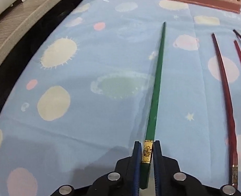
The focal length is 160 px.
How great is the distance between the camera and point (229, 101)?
5.88 inches

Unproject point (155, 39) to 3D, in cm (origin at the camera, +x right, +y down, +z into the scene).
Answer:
(4.8, -8.6, 21.9)

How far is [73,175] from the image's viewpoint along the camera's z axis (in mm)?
138

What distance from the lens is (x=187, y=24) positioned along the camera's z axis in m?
0.23

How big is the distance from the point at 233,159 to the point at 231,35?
0.21m

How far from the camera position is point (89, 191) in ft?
0.21

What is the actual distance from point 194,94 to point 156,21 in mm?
152

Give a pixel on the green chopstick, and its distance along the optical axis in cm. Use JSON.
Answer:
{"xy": [156, 91], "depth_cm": 16.9}

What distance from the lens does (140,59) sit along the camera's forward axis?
201 millimetres

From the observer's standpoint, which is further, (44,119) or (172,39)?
(172,39)

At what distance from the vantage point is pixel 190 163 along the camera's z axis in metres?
0.13

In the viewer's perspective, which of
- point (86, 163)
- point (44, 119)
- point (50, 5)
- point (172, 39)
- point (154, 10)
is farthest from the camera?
point (154, 10)

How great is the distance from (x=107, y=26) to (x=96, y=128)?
178 mm

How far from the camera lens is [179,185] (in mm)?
64

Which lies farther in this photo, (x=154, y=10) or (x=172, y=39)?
(x=154, y=10)

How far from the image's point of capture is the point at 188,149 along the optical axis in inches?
5.28

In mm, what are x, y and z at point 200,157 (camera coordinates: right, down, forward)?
(73, 56, 128)

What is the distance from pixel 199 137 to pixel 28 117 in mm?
202
